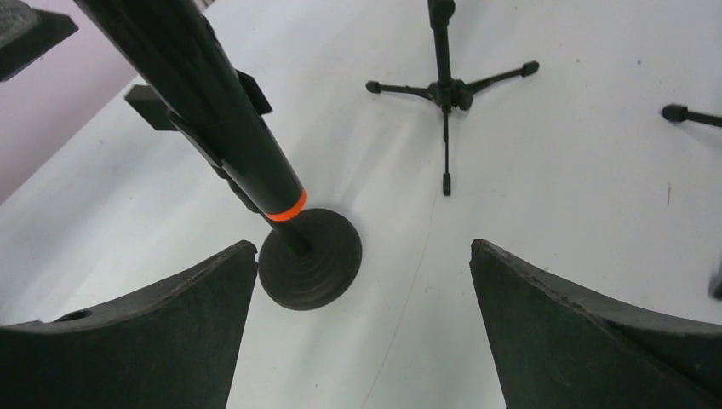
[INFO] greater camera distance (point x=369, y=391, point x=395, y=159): point x=395, y=159
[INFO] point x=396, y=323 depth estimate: 32.4cm
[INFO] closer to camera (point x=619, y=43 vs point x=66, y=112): point x=619, y=43
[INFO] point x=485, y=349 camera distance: 29.4cm
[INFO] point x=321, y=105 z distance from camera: 51.4cm
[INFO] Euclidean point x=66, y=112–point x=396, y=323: 74.1cm
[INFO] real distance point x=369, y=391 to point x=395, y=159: 24.5cm
